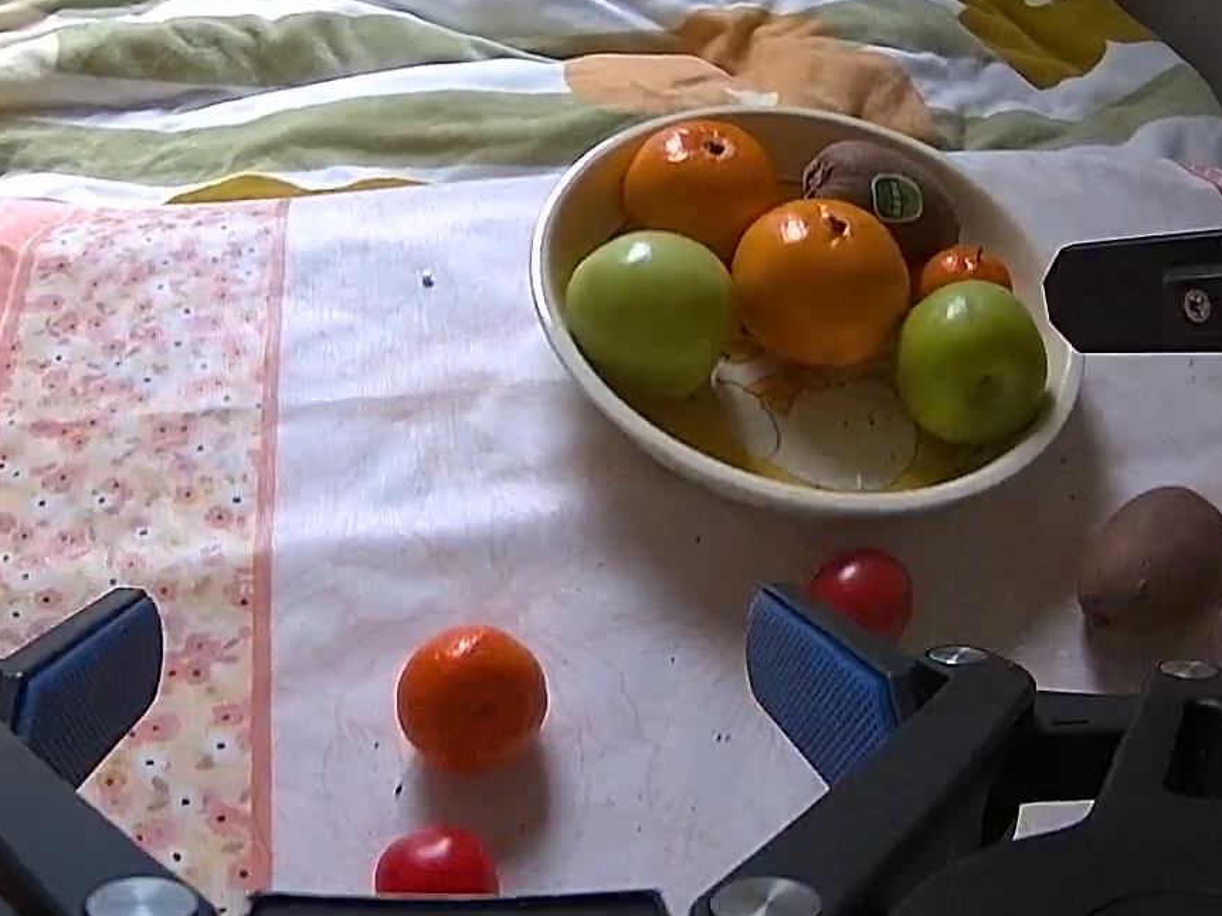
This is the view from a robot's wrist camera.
How wide must the gripper open to fit around the smaller orange fruit located at (x=474, y=692) (cm)? Answer: The span of the smaller orange fruit located at (x=474, y=692) from edge to edge is 3.9 centimeters.
